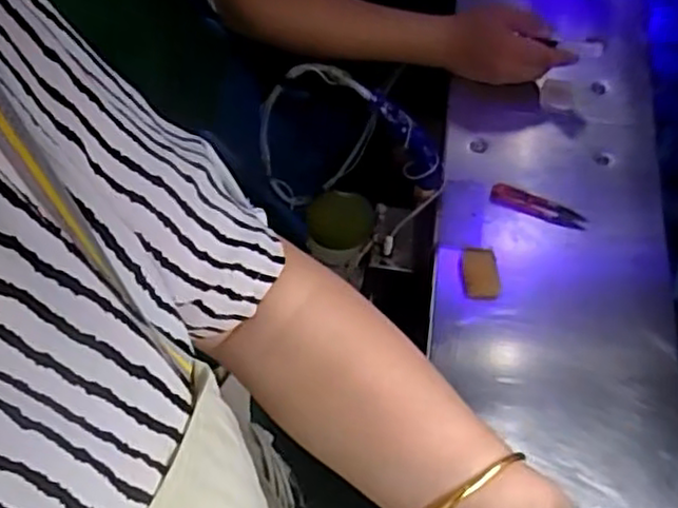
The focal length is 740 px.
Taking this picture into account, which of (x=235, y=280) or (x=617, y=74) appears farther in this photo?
(x=617, y=74)

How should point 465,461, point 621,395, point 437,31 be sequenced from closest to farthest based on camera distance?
point 465,461 → point 621,395 → point 437,31

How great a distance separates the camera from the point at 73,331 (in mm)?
217

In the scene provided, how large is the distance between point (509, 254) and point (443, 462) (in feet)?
1.494

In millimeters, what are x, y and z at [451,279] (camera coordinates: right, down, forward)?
(113, 26, 739)

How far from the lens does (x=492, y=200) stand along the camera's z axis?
0.784 m

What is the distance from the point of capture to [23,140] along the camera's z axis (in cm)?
20.8

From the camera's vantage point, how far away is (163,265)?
28.0 centimetres

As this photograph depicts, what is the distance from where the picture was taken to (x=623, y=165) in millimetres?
824

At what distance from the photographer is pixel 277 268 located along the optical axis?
345mm

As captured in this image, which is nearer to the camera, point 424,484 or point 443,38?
point 424,484

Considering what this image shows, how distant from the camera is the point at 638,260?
77.3 centimetres

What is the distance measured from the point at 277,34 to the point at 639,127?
16.82 inches

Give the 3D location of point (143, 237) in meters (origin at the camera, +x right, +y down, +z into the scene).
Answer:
(-0.070, -0.006, 0.265)

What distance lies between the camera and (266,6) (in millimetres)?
823

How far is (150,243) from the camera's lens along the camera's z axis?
26.9 centimetres

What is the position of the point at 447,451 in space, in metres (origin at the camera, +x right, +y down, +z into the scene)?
(0.047, 0.086, 0.320)

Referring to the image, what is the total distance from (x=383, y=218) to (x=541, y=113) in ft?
0.716

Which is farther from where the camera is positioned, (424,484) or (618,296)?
(618,296)

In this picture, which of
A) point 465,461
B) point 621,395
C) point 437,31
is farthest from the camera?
point 437,31

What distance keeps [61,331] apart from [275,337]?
0.461ft

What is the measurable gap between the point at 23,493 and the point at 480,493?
0.612 feet

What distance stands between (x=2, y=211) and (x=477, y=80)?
0.734 m
